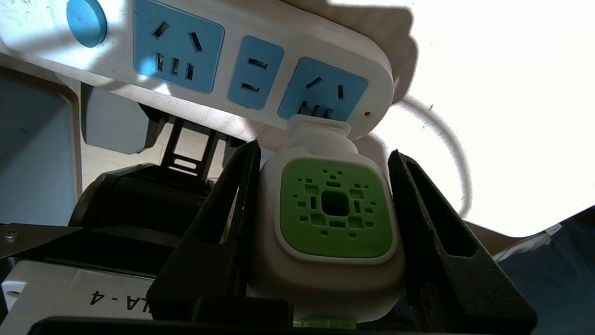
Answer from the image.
<question>How far is the point at <276, 256> from me, looking through this camera? A rough figure will do.</question>
<answer>0.08m</answer>
<question>I'm trying to tell which is farther from the camera, the point at <492, 124> or the point at <64, 45>.</question>
<answer>the point at <492, 124></answer>
<question>How far away does the strip seen at <232, 42> sit from the point where this was shot? A rough figure will do.</question>
<answer>0.13m</answer>
<question>the depth at the point at <47, 231>? A rough figure will do.</question>
<answer>0.29m</answer>
